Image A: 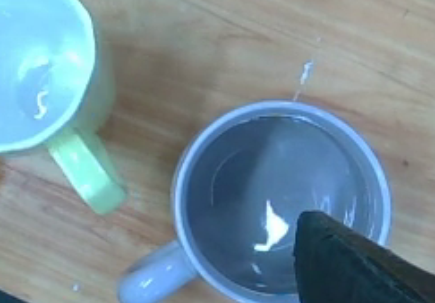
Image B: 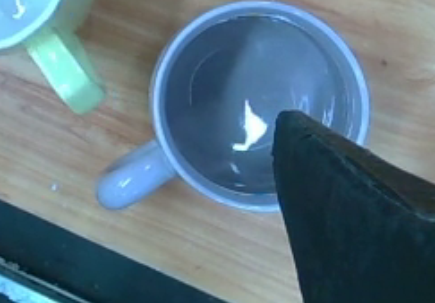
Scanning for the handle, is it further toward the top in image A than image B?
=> No
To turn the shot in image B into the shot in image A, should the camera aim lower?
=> No
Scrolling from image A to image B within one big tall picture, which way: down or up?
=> Down
